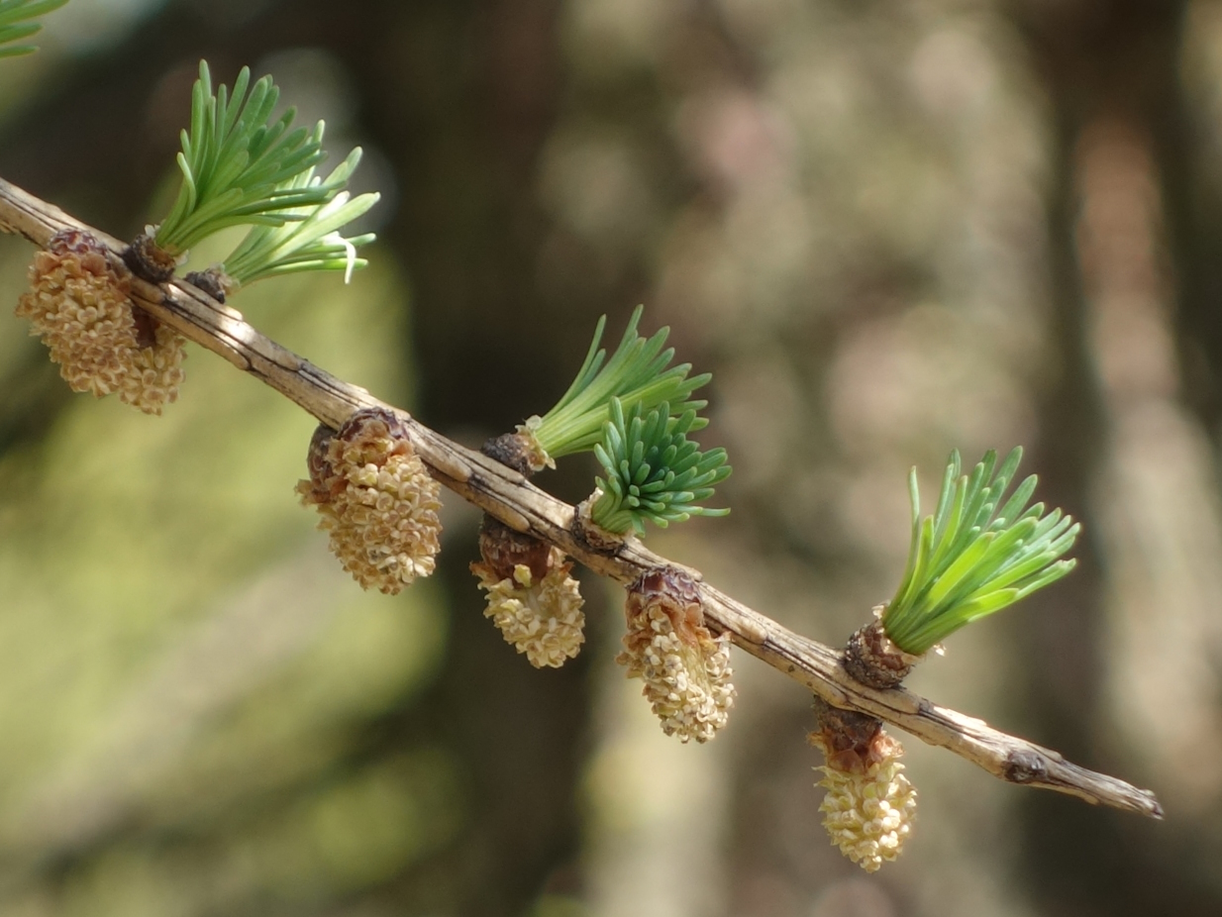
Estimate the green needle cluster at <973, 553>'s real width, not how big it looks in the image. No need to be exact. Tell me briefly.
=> 1 centimeter wide.
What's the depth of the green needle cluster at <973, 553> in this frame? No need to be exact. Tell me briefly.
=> The camera is 9 centimeters from the green needle cluster at <973, 553>.
